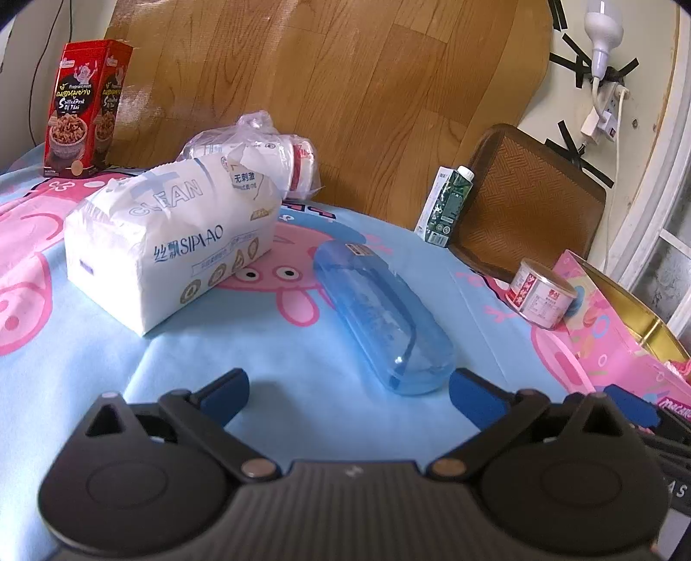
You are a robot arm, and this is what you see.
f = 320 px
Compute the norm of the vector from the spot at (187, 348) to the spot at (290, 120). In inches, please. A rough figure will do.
16

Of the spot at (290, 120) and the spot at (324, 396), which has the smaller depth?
spot at (324, 396)

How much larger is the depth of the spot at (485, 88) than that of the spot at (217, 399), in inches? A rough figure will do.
12

